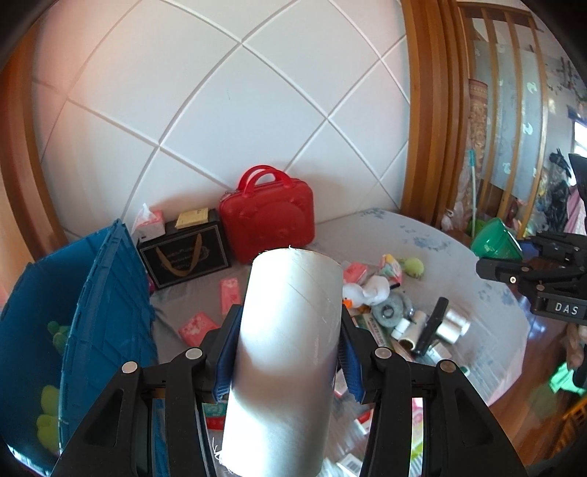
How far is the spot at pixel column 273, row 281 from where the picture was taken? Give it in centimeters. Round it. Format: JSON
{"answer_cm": 9}
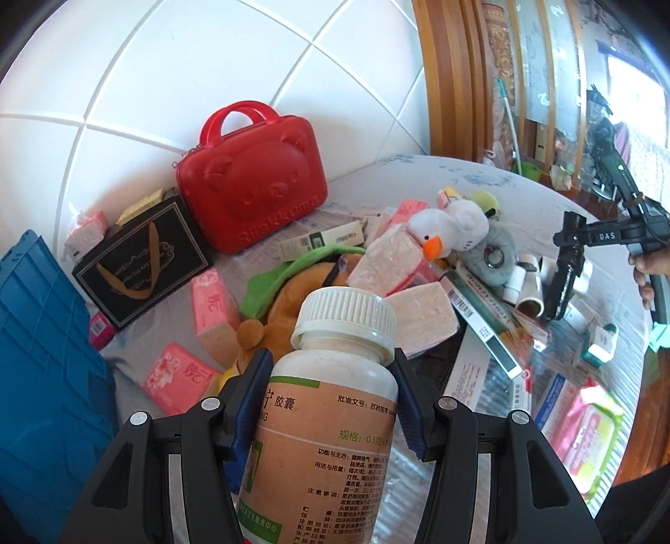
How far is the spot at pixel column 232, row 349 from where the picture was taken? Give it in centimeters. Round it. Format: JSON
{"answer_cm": 30}
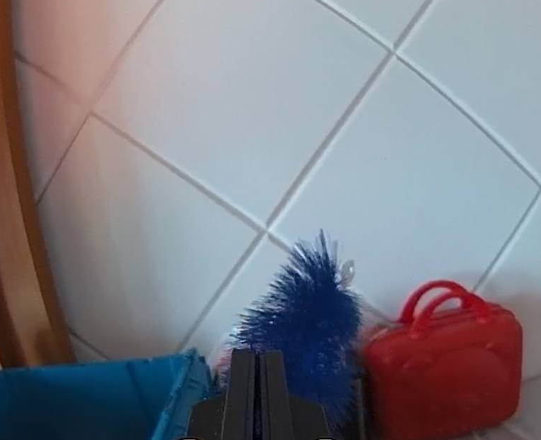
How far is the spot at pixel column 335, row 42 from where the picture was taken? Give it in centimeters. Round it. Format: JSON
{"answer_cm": 78}
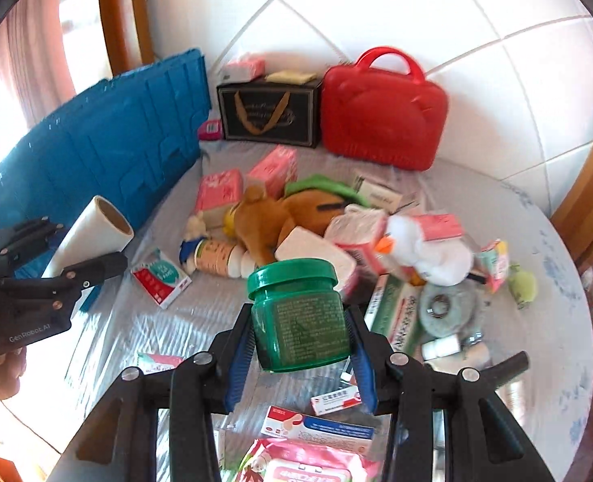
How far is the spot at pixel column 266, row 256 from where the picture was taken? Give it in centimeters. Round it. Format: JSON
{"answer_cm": 34}
